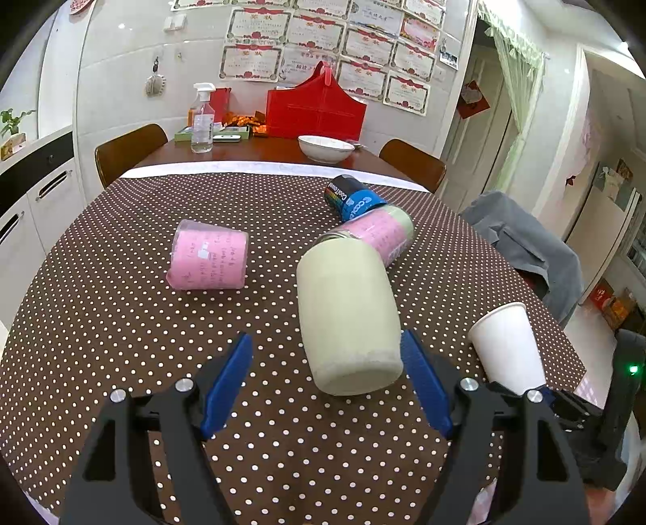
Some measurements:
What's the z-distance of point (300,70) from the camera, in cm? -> 87.9 centimetres.
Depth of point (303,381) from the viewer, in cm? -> 18.1 centimetres.
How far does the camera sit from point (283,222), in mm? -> 357 millimetres.
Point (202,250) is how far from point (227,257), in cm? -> 2.4 centimetres.
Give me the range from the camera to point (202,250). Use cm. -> 19.7 centimetres.
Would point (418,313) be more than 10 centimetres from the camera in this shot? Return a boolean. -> True
